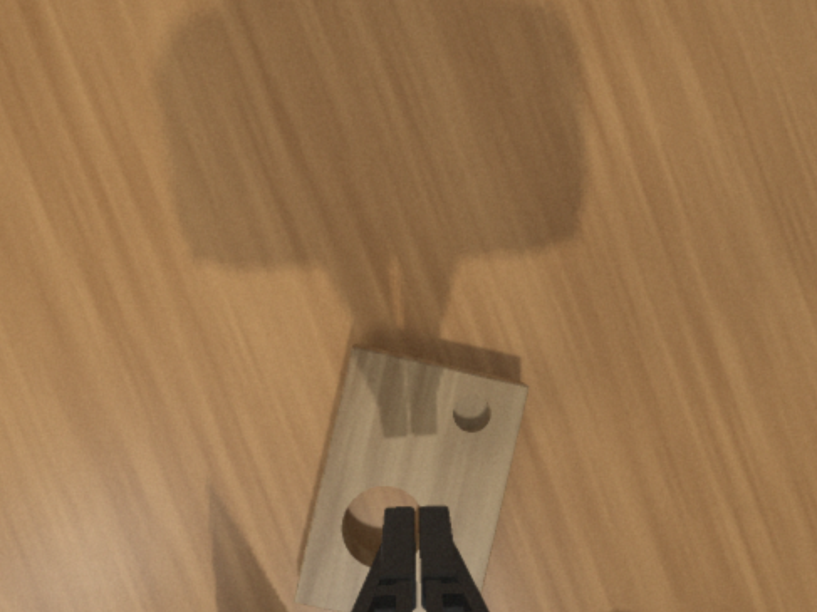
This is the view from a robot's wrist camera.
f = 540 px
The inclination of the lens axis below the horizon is 88 deg.
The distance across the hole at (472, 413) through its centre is 1 centimetre.
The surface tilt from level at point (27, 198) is 0 deg.
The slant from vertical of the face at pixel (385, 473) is 90 deg.
